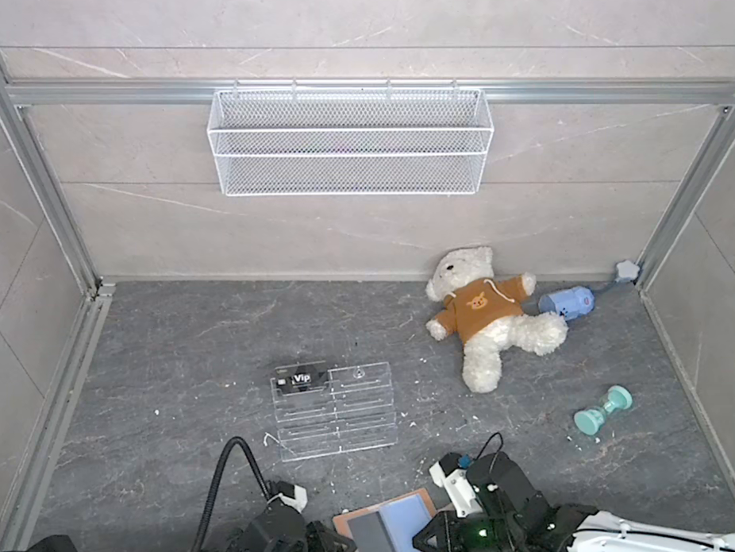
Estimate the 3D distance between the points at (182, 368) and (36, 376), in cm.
26.2
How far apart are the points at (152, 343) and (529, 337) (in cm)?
70.9
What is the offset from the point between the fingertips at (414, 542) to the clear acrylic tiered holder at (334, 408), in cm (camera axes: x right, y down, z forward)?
-12.0, -18.2, 11.3
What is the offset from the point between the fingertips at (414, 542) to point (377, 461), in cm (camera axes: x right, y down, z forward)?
-4.8, -9.3, 11.1
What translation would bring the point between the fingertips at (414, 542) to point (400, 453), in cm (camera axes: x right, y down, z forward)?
-0.9, -10.6, 12.1
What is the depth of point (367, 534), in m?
0.879
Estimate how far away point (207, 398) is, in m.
1.049
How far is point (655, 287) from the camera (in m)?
1.259
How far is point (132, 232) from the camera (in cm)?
118.4
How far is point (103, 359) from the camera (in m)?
1.101
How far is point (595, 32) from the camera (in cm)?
88.6
